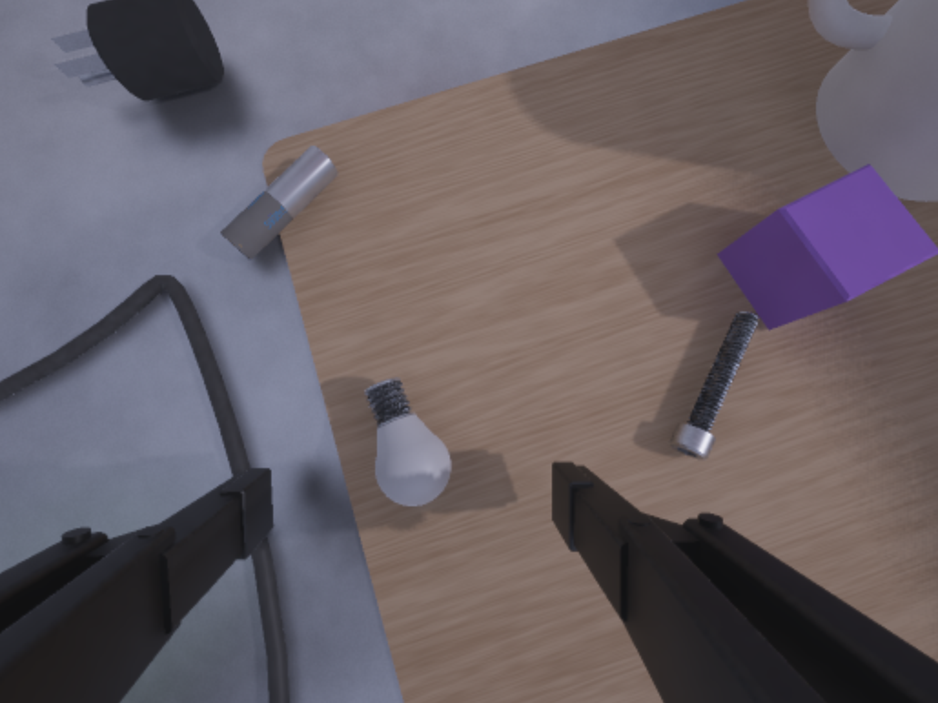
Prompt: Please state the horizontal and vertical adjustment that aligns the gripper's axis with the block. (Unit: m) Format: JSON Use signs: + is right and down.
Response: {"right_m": 0.127, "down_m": -0.077}

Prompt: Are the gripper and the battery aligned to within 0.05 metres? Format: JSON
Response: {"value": false}

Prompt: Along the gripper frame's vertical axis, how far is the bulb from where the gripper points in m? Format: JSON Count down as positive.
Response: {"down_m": -0.015}

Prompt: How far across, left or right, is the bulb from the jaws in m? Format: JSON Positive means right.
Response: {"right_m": -0.002}

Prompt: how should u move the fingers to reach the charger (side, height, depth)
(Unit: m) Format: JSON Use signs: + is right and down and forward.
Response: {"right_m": -0.104, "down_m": -0.161, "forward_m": 0.042}

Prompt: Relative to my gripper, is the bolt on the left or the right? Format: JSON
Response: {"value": "right"}

